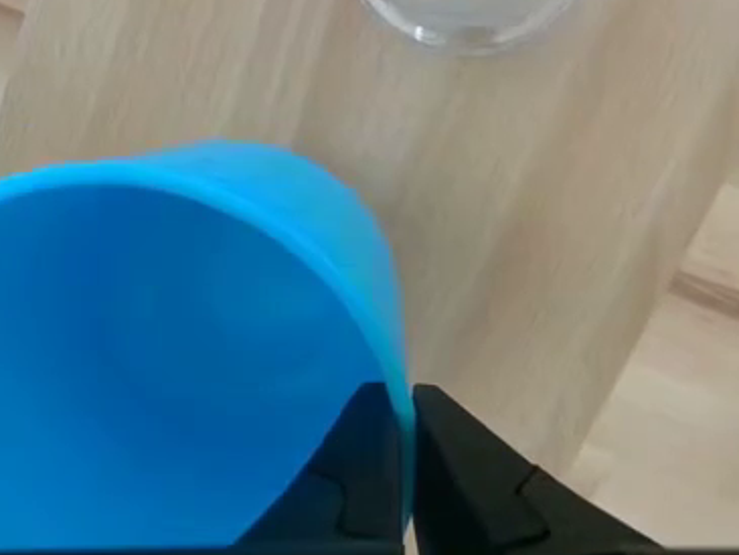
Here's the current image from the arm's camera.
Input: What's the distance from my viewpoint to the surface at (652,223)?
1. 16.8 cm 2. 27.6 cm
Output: 1
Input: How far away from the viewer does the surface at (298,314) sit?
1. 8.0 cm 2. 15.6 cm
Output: 2
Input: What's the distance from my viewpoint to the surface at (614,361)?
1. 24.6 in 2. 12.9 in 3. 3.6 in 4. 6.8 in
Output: 4
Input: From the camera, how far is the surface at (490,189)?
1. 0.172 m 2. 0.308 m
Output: 1
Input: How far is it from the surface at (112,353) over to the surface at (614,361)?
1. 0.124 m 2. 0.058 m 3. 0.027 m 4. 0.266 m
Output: 1
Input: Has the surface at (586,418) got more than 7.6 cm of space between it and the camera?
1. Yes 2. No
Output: 1
